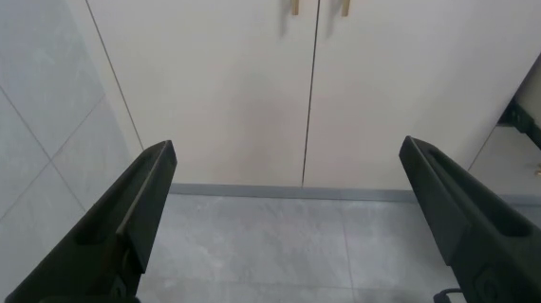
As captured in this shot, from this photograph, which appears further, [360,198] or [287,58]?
[360,198]

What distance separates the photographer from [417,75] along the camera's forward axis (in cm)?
60.8

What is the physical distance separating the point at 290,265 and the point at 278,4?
62.4 centimetres

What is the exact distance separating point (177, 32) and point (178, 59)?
5.3cm

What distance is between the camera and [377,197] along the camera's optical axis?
37.47 inches

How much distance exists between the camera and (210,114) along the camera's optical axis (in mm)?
697

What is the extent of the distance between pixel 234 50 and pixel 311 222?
1.789 feet

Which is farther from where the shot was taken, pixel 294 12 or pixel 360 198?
pixel 360 198

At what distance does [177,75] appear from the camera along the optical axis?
635mm

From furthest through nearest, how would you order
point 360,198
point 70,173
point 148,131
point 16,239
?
point 360,198, point 148,131, point 70,173, point 16,239

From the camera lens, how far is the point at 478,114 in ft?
2.162

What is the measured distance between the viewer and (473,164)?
75.9 centimetres

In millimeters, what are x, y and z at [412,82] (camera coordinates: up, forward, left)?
(136, 620, -280)

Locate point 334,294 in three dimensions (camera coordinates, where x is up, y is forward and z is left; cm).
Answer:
(-35.8, 76.1, -15.9)

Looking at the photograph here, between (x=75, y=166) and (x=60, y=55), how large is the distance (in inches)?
7.85

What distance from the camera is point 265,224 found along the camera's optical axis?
2.981 ft

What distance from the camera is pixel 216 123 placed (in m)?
0.715

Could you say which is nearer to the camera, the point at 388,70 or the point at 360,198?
the point at 388,70

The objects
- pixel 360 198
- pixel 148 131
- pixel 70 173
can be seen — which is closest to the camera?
pixel 70 173

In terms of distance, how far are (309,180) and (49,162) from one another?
0.575 meters

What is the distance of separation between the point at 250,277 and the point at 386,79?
578 mm

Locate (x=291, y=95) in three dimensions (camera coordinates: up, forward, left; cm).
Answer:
(11.7, 65.5, -4.4)

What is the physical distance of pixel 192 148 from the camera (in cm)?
77.0
